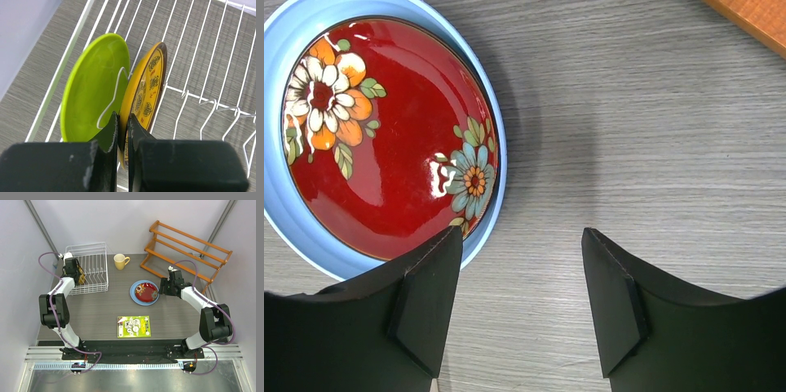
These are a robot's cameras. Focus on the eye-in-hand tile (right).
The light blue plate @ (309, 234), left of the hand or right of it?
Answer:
Left
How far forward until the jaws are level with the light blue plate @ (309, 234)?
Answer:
4.8 centimeters
